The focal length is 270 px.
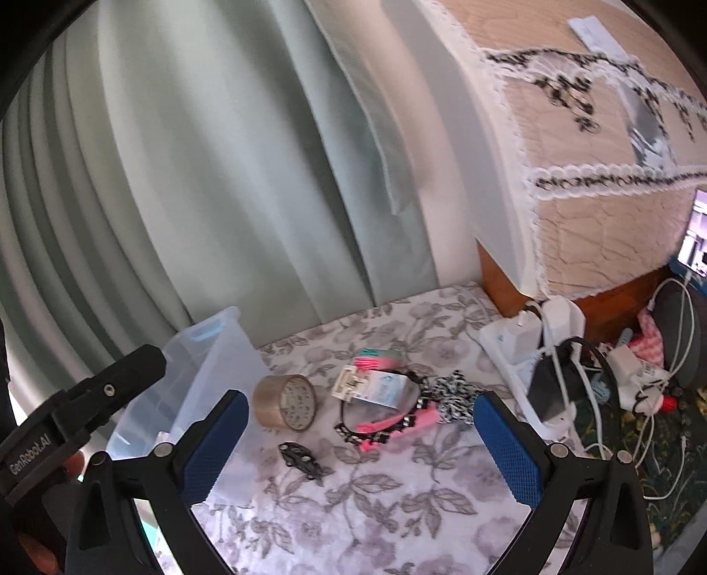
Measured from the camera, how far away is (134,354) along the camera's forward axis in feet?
0.320

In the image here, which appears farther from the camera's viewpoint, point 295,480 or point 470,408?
point 295,480

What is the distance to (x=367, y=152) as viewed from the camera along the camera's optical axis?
13.93 inches

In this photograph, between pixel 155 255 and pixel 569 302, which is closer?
pixel 569 302

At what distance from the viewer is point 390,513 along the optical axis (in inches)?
9.24

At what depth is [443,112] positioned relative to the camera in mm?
300

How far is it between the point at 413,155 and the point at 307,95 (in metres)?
0.196

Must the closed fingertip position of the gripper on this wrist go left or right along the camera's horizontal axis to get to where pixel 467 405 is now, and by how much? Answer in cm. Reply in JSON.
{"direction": "right", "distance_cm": 12.5}

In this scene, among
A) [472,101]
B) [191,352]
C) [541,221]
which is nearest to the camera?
[472,101]

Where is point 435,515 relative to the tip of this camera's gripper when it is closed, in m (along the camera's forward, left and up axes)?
(0.085, -0.081, -0.170)

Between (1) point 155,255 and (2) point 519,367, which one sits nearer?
(2) point 519,367

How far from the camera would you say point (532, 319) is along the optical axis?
10.55 inches

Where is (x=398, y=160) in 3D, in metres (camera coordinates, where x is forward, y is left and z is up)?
(0.336, -0.060, 0.211)

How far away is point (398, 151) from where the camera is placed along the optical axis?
0.331 m

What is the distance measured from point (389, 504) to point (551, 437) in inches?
7.58

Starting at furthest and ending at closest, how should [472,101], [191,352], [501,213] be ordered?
[191,352], [501,213], [472,101]

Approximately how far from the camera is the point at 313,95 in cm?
28.8

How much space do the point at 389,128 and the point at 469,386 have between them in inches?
13.71

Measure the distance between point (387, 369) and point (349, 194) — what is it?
0.867 feet

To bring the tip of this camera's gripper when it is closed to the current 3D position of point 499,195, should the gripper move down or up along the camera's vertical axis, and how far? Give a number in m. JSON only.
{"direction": "up", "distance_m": 0.169}

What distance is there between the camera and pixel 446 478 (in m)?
0.244

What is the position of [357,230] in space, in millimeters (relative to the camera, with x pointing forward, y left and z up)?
(433, -3, 134)

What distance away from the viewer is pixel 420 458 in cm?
27.7

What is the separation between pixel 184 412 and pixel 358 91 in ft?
1.444

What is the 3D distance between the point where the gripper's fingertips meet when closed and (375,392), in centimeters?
23.7

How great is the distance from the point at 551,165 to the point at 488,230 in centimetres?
14.8

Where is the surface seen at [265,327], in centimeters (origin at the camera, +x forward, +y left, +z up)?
(56.2, 19.3, -3.2)
